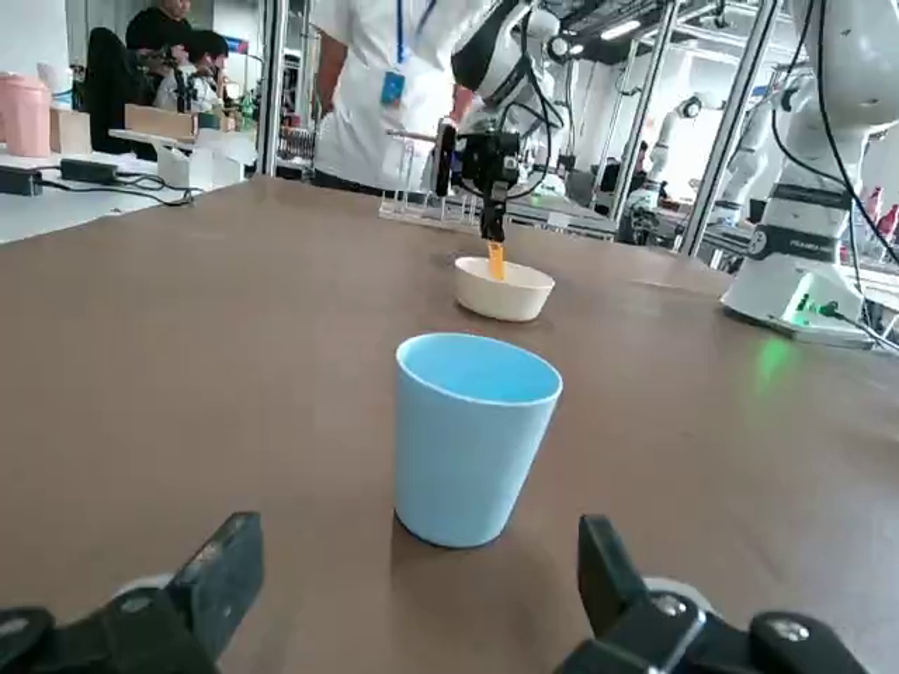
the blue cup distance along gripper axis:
0.079 m
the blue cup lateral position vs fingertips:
0.013 m right
